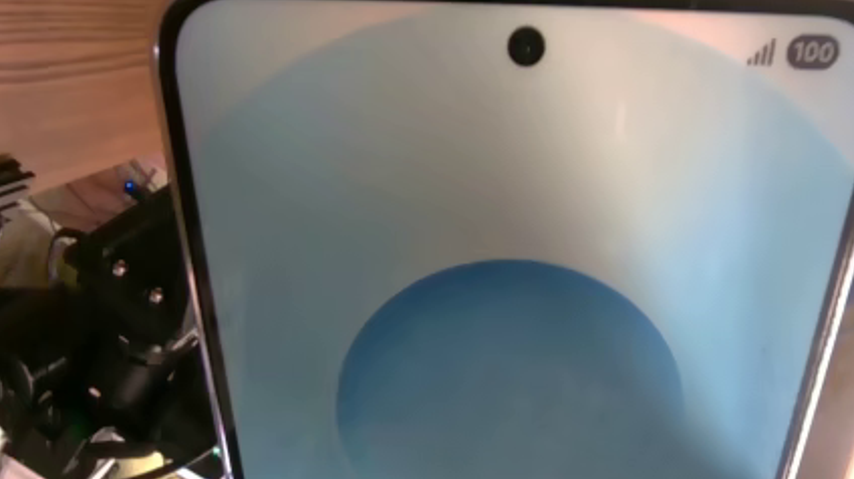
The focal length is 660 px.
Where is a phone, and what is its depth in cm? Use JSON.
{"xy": [524, 178], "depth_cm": 6.6}
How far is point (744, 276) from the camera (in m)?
0.069
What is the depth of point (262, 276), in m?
0.072
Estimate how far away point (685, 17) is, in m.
0.061
